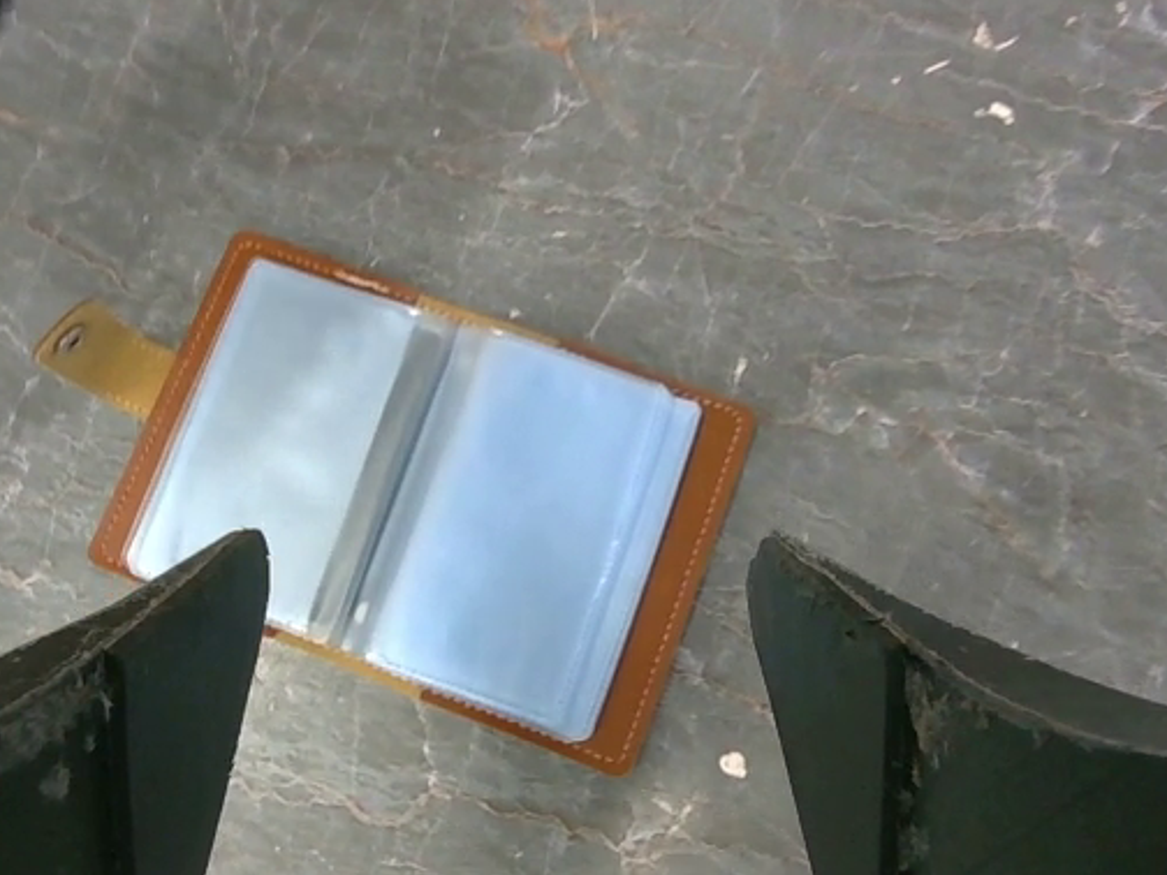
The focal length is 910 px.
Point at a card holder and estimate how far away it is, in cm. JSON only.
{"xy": [487, 503], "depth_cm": 24.2}
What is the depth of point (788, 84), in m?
0.271
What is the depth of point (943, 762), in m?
0.083
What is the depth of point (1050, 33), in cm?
26.9
